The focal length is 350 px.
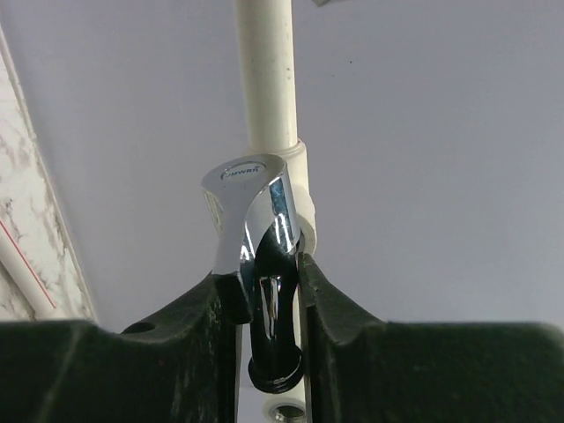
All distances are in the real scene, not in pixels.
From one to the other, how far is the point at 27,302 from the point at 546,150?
806mm

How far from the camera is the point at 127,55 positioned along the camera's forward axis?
498mm

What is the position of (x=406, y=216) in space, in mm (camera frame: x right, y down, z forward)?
(204, 4, 578)

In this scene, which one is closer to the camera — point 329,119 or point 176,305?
point 176,305

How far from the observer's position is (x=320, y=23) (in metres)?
0.477

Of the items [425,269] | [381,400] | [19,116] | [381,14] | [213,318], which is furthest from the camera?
[425,269]

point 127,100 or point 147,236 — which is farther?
point 147,236

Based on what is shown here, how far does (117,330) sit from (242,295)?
0.693 metres

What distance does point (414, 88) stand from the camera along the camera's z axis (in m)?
0.502

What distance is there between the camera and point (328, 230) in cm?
59.1

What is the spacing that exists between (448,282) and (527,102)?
31.9 centimetres

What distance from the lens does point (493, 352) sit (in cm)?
3.2

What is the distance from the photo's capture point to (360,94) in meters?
0.508

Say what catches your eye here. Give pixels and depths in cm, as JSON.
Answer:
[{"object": "grey metal faucet", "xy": [260, 229], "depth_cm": 11.0}]

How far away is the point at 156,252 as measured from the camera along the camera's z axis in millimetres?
615

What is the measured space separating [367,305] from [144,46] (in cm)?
56.6

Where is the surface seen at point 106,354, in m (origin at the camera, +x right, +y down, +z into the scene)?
(-0.021, 0.017, 0.040)

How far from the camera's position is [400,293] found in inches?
25.03
